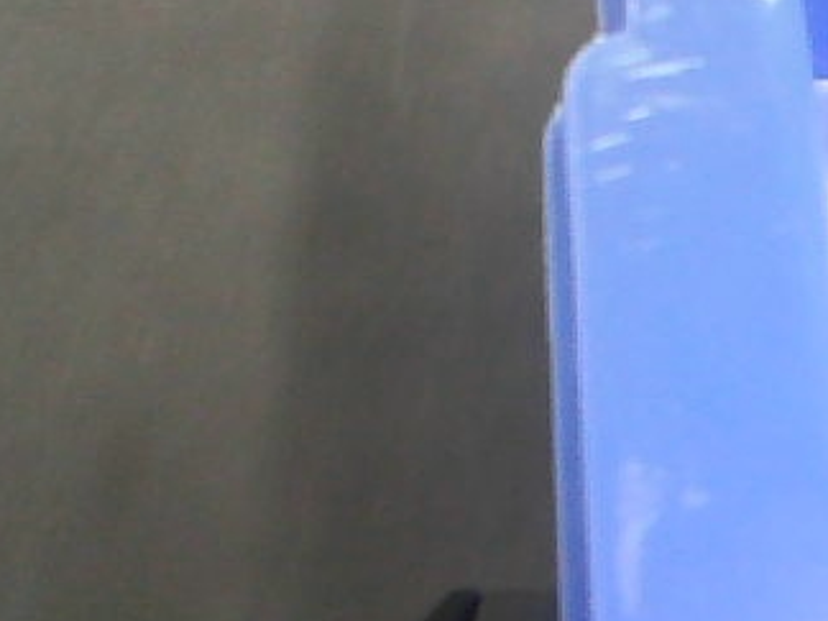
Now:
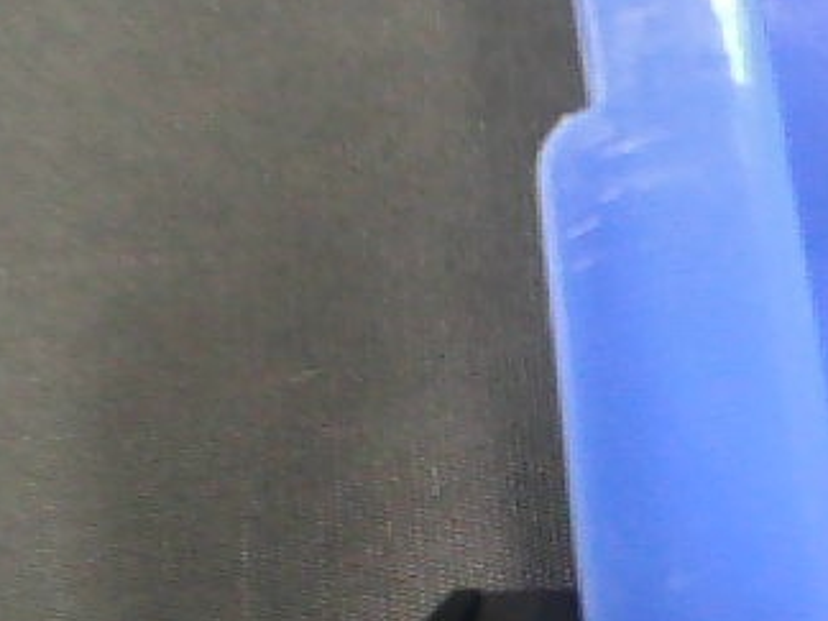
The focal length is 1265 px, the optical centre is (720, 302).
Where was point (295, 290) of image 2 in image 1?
[238, 237]
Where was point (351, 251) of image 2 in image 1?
[281, 219]
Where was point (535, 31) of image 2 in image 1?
[427, 105]
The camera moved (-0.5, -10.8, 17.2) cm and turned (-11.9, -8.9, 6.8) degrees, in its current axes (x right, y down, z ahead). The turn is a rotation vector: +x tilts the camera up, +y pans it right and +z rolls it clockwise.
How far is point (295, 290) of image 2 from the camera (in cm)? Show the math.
Same point in image 1: (238, 237)
Lens distortion: small
With the camera's turn undone = (238, 237) rotated by (11.9, 8.9, -6.8) degrees = (423, 22)
Parallax in y = 22 - 290 = -268 px
Pixels from centre = 22 - 302 = -280 px
Depth = (focal length * move down - pixels from centre * move ahead) / parallax = (1265 * (-10.8) - (-280) * 17.2) / (-268) = (-13662 - (-4816)) / (-268) = -8846 / (-268) = 33.0 cm
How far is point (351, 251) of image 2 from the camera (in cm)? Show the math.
Same point in image 1: (281, 219)
Lens distortion: small
With the camera's turn undone = (281, 219) rotated by (11.9, 8.9, -6.8) degrees = (460, -2)
Parallax in y = -2 - 251 = -253 px
Pixels from centre = -2 - 302 = -304 px
Depth = (focal length * move down - pixels from centre * move ahead) / parallax = (1265 * (-10.8) - (-304) * 17.2) / (-253) = (-13662 - (-5228.8)) / (-253) = -8433.2 / (-253) = 33.3 cm
